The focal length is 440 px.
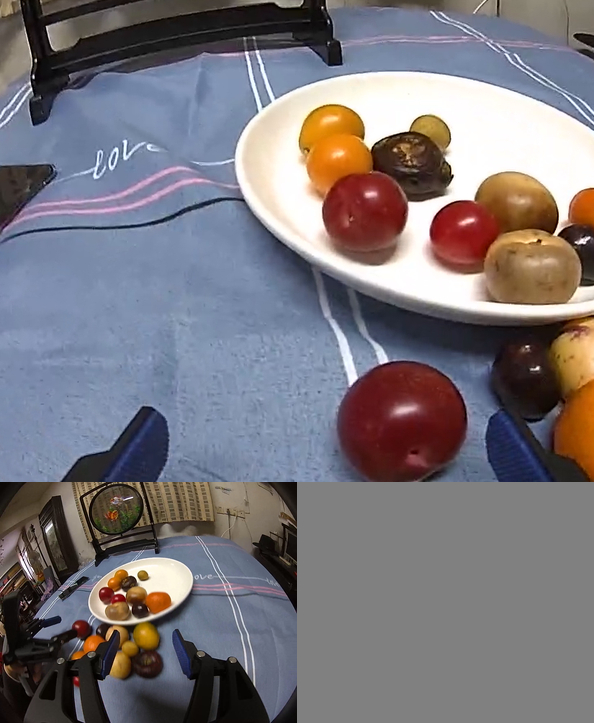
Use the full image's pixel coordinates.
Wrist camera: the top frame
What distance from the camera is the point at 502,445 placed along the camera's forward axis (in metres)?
0.093

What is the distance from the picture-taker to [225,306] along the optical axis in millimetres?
193

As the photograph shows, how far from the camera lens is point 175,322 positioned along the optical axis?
18.8cm

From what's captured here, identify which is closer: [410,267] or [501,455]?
[501,455]

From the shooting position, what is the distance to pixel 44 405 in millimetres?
155

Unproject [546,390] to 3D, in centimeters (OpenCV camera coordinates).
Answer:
(9.0, 5.3, 13.5)

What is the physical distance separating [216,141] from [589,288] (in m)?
0.266

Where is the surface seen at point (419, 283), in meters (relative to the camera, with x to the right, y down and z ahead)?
(0.056, 0.019, 0.196)

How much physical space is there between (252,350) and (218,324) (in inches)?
0.84

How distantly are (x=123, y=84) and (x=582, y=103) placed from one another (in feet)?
1.594

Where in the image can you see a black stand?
(174,14)

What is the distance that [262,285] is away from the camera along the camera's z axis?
20.4 centimetres

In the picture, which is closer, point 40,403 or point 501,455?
point 501,455

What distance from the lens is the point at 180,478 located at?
133 millimetres

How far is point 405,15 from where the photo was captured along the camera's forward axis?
24.50 inches

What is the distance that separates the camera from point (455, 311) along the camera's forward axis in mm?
149

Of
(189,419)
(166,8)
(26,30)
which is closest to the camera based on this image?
(189,419)

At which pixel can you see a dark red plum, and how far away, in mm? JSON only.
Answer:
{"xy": [402, 424], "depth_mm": 115}

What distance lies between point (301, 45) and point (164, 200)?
37.7cm

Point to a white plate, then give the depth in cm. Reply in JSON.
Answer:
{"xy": [268, 179], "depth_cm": 24.4}
